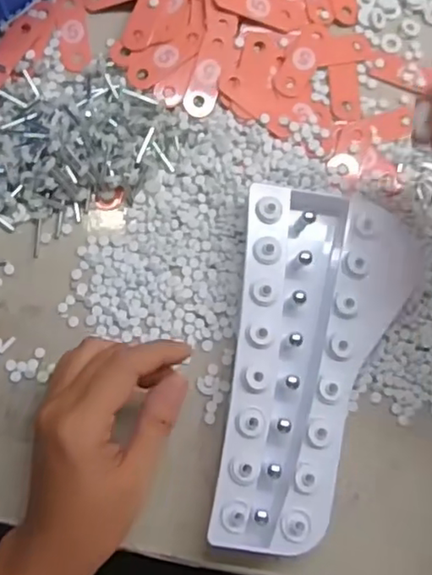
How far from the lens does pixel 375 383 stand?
0.425m

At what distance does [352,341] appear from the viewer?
1.299ft

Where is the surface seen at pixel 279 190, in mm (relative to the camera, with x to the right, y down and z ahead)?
(41, -66, 406)

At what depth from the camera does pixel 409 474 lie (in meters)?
0.420

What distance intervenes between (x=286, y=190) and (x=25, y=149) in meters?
0.185

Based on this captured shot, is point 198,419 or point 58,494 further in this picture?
point 198,419

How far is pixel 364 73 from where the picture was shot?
467mm

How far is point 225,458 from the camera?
1.223ft

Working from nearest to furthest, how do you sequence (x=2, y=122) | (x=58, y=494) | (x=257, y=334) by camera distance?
(x=58, y=494) → (x=257, y=334) → (x=2, y=122)

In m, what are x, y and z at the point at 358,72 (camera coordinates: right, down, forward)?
(0.108, -0.167, 0.466)

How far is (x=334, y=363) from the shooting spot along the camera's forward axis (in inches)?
15.37

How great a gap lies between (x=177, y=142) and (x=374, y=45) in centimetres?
17.7

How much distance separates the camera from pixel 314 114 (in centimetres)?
44.9

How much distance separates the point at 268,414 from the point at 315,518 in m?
0.065

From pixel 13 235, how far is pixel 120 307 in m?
0.094

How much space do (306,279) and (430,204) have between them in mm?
109

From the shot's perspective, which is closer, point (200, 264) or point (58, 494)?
point (58, 494)

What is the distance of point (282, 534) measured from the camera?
370mm

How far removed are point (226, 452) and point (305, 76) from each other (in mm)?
278

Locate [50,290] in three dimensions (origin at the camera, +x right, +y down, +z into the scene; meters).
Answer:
(-0.117, 0.002, 0.411)

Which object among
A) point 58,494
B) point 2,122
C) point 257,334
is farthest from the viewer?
point 2,122

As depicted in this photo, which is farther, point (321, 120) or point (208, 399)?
point (321, 120)

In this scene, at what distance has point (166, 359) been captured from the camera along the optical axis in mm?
331
